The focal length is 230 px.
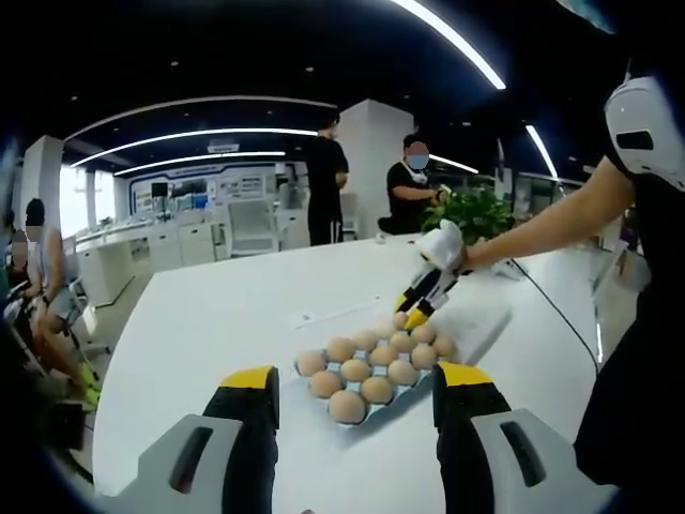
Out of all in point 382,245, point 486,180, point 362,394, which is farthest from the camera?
point 486,180

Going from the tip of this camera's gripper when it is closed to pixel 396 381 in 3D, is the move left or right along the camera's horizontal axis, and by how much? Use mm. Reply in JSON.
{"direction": "right", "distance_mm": 63}

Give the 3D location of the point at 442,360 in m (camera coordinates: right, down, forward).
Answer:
(0.146, 0.158, 0.317)

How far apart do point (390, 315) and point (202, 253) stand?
2.362 metres

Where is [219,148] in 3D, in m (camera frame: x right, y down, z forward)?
(-3.597, -3.091, 4.931)

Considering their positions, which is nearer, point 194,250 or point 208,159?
point 194,250

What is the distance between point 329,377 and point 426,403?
0.479 feet

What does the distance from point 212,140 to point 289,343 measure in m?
6.460

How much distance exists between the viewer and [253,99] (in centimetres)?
283.0

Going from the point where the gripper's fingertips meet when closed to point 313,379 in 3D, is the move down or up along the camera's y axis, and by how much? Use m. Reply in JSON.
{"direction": "down", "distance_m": 0.105}

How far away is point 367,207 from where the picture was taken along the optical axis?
11.259 feet

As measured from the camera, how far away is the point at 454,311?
517 mm

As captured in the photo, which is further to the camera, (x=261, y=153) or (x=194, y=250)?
(x=261, y=153)

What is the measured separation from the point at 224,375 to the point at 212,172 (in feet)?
21.865

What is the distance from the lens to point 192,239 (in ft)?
6.616

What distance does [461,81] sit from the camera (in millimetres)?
2190

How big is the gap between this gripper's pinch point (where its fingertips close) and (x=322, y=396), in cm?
17.9

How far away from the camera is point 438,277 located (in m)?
0.405

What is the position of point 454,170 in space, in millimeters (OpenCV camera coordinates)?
(2389, -2081, 4580)

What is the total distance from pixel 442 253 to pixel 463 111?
4.193 metres

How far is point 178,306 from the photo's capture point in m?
0.496

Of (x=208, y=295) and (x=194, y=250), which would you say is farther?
(x=194, y=250)

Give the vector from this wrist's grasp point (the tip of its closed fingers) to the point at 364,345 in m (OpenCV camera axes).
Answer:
(0.024, 0.083, 0.220)

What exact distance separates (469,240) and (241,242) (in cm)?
182.1

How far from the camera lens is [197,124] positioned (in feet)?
10.279

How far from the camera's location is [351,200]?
290.0 centimetres

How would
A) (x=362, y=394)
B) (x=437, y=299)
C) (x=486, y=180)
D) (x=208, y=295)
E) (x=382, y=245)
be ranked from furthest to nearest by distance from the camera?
1. (x=486, y=180)
2. (x=382, y=245)
3. (x=208, y=295)
4. (x=437, y=299)
5. (x=362, y=394)
